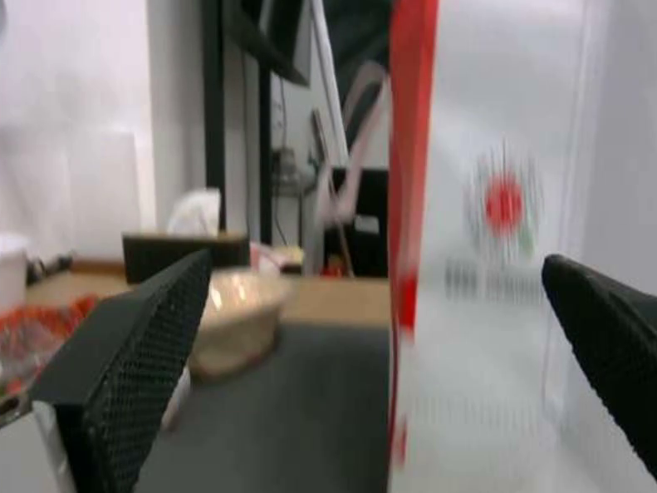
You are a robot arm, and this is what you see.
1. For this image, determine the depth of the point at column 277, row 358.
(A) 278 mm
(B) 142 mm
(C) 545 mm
C
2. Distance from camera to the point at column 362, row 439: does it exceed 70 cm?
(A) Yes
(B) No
B
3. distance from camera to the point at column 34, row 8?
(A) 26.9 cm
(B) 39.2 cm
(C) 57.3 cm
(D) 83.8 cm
D
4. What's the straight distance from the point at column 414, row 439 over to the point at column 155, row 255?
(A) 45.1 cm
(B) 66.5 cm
B
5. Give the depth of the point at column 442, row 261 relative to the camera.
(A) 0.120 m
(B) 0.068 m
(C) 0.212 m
C
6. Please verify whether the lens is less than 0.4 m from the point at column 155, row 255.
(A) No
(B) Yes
A
